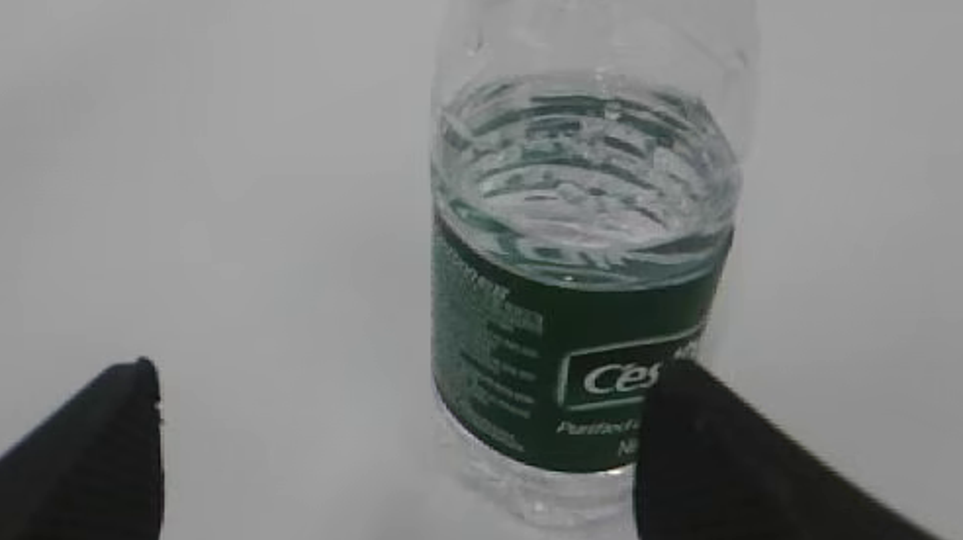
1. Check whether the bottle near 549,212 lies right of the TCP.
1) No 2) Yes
2
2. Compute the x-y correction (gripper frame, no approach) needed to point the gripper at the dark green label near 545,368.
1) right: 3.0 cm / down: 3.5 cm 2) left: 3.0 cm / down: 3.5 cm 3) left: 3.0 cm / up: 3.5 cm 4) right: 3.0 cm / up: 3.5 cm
1
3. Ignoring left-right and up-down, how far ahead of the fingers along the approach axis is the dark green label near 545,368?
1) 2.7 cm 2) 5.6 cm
2
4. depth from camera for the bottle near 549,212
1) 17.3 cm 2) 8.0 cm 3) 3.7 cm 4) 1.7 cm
1
